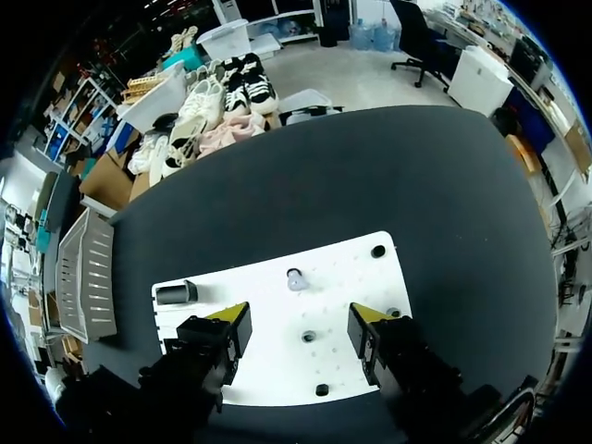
Give an estimate of the distance between the single loose earbud seen at (x=294, y=278) and the white board seen at (x=351, y=268). Answer: 2.3 in
What's the 3D distance pixel (x=358, y=377) to pixel (x=233, y=123)? Answer: 26.3 in
Estimate how far from the lens the single loose earbud seen at (x=294, y=278) is. Answer: 5.8 in
Please determine whether the white board seen at (x=351, y=268) is closer to the camera than pixel (x=195, y=253). (Y/N) Answer: Y
From the camera, how far is pixel (x=403, y=120)? Answer: 8.9 in
Depth-wise, which is further back, pixel (x=328, y=135) or pixel (x=233, y=123)? Answer: Pixel (x=233, y=123)
Judging by depth only, is pixel (x=289, y=65) nearer to the viewer than pixel (x=358, y=377)? (Y/N) Answer: N
